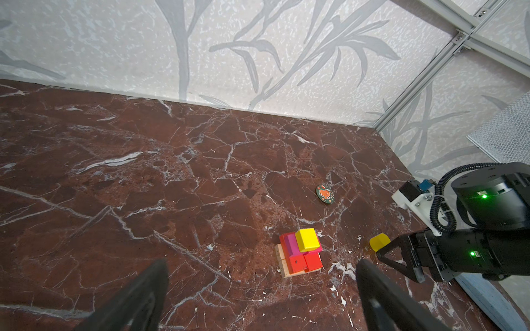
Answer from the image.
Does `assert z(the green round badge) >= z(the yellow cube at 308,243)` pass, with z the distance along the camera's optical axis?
yes
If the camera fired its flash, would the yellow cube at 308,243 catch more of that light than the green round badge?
yes
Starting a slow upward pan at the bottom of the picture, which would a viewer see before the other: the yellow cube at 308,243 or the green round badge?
the yellow cube
